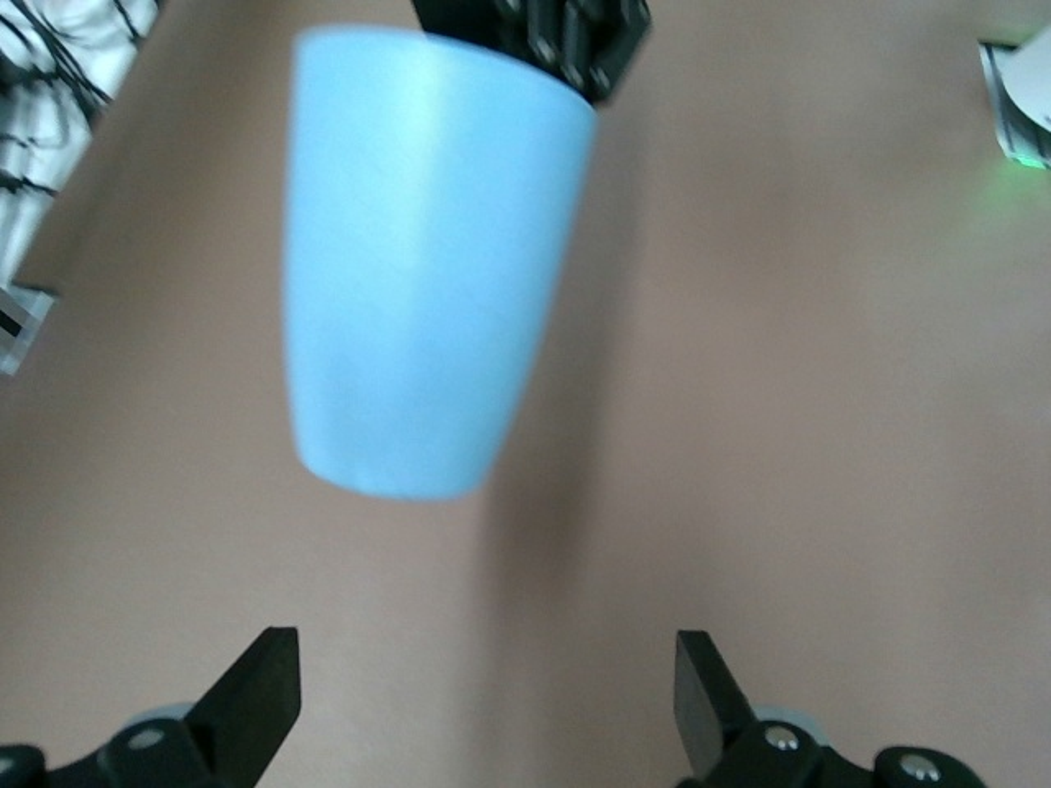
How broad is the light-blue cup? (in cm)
approximately 8.0 centimeters

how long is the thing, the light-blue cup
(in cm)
approximately 12.4 centimeters

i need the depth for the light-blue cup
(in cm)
approximately 16.0 centimeters

